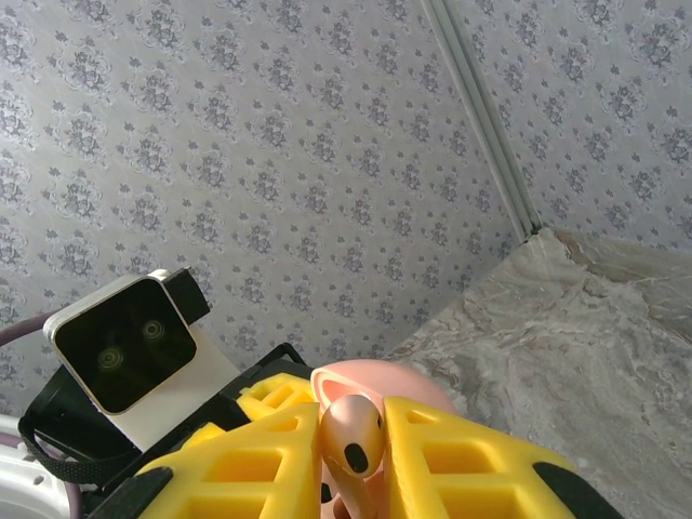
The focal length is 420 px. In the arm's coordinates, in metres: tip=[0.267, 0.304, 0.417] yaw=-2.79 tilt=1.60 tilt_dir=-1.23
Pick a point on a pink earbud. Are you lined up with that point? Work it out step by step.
Pink earbud: pixel (348, 427)
Spot straight below the gripper: (352, 419)
Error right in the picture ≈ 0.002 m
Error up in the picture ≈ -0.008 m
Picture right, in the arm's axes = (cos(yaw), sin(yaw)) = (cos(-2.79), sin(-2.79)) = (-0.939, -0.344)
Picture up, in the arm's axes = (-sin(yaw), cos(yaw)) = (0.344, -0.939)
Move = error right * picture right + error up * picture up = 0.002 * (-0.939, -0.344) + (-0.008) * (0.344, -0.939) = (-0.005, 0.007) m
New position = tip + move = (0.267, 0.304) + (-0.005, 0.007) = (0.262, 0.311) m
Length of the move = sqrt((-0.005)^2 + 0.007^2) = 0.009 m
Lined up (within 0.02 m)? 0.009 < 0.02, so yes
